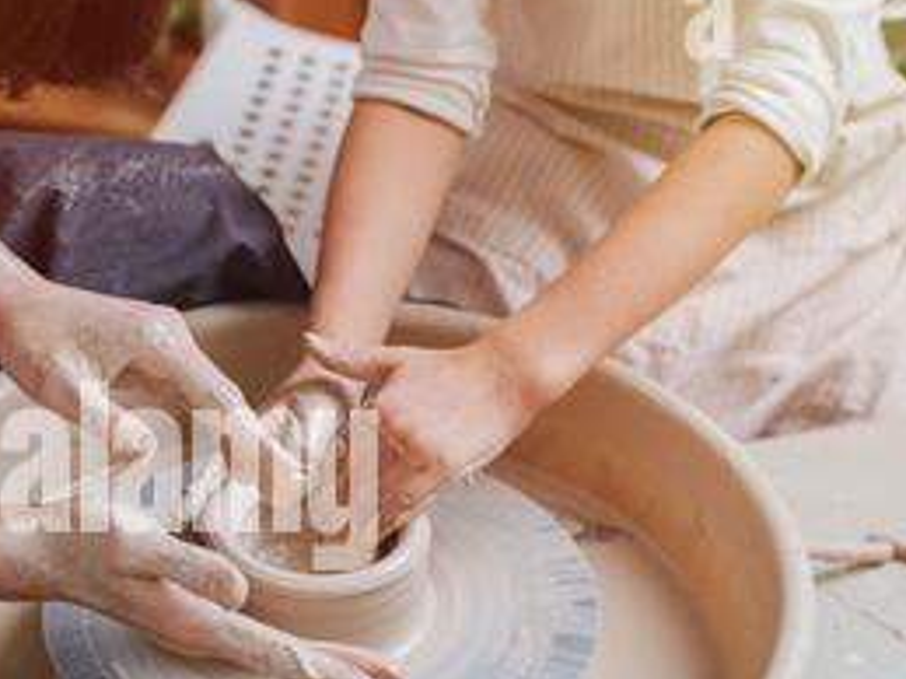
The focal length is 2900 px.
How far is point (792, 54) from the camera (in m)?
1.61
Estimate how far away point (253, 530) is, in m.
1.54
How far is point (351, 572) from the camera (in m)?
1.52
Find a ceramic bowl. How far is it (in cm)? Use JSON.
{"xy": [334, 596], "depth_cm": 150.3}
